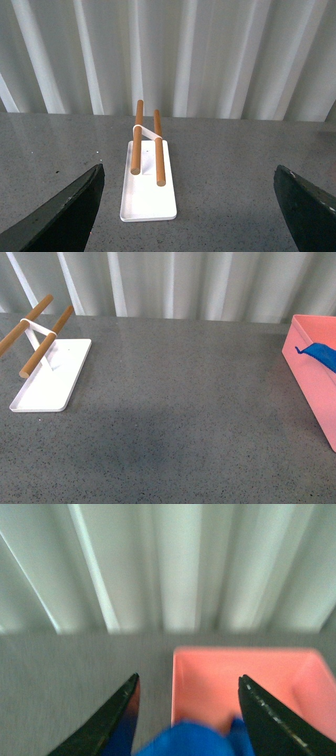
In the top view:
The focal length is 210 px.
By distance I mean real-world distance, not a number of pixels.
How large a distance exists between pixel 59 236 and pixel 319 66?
0.831 m

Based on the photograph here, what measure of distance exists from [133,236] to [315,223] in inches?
13.32

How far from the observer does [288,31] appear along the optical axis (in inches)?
23.56

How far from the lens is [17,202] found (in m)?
0.411

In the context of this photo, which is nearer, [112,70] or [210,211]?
[210,211]

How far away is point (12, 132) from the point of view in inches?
24.45

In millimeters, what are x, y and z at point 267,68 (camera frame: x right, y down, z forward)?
(324, -198, 671)

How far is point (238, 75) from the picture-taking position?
64.9 cm

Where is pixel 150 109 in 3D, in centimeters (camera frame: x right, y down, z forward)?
(-6.3, -6.8, 73.7)

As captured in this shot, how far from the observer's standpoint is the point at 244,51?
1.992 feet

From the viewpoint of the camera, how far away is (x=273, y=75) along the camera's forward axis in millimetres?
674

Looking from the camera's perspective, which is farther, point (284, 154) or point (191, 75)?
point (191, 75)

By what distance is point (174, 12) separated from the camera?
0.577 meters

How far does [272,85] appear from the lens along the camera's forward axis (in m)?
0.687

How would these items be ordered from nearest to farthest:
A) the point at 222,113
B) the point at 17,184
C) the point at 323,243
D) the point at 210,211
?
the point at 323,243 < the point at 210,211 < the point at 17,184 < the point at 222,113

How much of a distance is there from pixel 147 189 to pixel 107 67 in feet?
1.357

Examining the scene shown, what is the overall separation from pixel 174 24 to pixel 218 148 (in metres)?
0.375

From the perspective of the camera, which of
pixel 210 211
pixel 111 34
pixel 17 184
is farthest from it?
pixel 111 34

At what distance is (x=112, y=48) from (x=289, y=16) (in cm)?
51.9

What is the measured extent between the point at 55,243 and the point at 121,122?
649 millimetres

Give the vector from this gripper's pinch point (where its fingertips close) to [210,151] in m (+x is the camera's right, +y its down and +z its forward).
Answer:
(0.108, 0.039, 0.474)

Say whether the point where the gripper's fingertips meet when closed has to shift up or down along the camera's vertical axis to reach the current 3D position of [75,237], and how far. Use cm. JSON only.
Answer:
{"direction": "down", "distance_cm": 1.8}

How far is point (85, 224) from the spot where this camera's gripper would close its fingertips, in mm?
49

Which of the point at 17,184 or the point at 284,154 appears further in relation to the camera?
the point at 284,154

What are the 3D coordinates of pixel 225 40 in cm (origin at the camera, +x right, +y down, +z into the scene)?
(17.2, -26.5, 62.0)

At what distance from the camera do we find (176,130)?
0.666 meters

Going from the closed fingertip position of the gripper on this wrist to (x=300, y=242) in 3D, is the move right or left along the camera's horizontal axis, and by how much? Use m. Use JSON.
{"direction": "right", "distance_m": 0.044}
